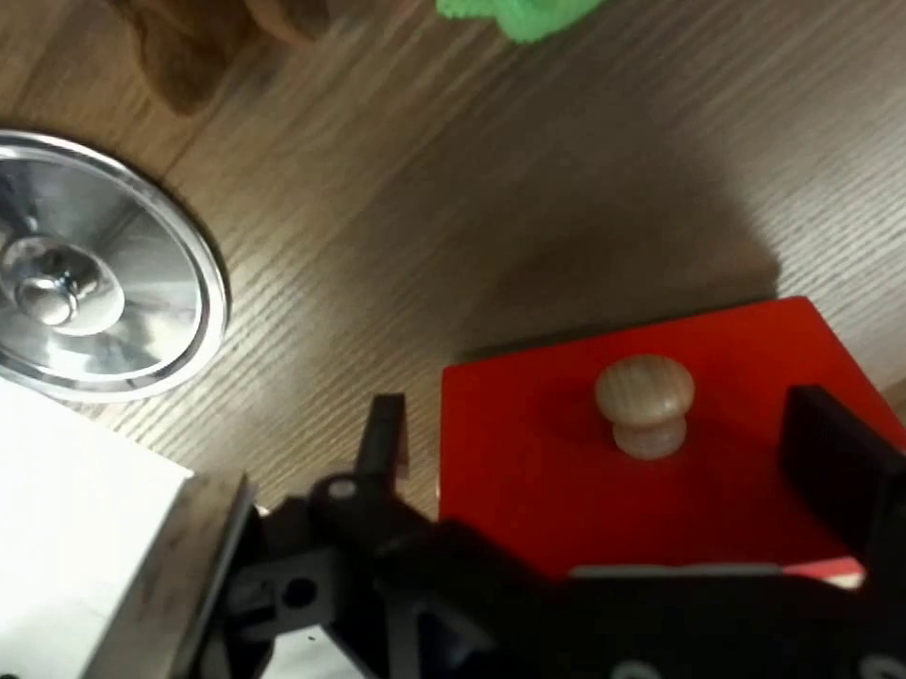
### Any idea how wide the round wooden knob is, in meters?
Approx. 0.023 m.

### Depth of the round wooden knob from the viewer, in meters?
Approx. 0.167 m.

